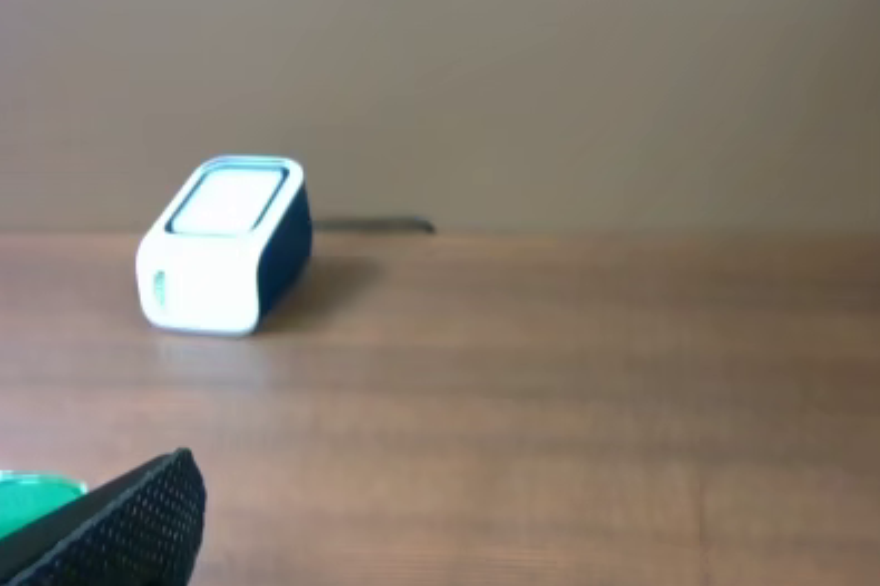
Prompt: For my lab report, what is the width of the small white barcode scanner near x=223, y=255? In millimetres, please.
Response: 115

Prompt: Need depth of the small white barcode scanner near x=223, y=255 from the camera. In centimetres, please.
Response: 48.0

